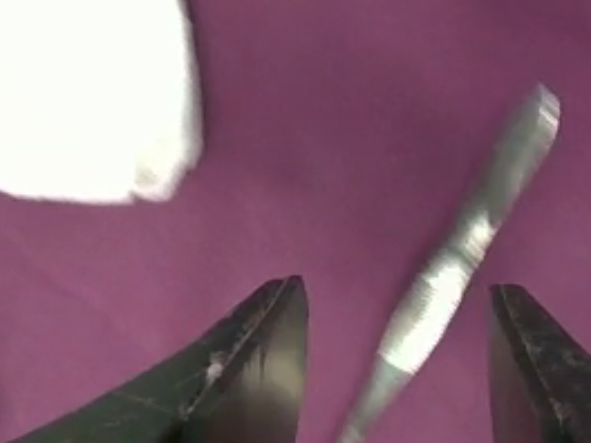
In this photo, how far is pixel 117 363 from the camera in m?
0.202

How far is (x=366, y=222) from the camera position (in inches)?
6.77

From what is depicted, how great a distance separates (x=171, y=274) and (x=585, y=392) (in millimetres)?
113

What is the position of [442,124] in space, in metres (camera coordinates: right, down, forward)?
(0.027, -0.018, 0.160)

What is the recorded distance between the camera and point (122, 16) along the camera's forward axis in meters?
0.159

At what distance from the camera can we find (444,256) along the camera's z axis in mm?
170

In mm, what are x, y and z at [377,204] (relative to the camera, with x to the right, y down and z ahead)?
(16, -3, 170)

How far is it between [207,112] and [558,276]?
7.5 centimetres

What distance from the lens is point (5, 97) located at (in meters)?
0.167

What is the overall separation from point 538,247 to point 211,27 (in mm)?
74

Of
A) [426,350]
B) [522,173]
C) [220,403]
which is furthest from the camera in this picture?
[426,350]

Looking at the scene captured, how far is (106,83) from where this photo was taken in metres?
0.163

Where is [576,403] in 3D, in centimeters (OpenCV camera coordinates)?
(2.9, 1.9, 8.8)

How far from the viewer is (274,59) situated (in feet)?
0.537

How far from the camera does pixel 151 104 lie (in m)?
0.164

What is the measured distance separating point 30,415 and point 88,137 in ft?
0.262

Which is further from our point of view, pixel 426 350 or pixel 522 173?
pixel 426 350

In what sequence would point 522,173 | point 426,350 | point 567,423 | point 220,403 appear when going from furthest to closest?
1. point 426,350
2. point 522,173
3. point 220,403
4. point 567,423

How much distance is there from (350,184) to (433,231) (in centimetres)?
1.8

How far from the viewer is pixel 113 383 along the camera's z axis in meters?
0.204

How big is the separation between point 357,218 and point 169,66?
45 mm

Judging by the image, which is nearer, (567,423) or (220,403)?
(567,423)
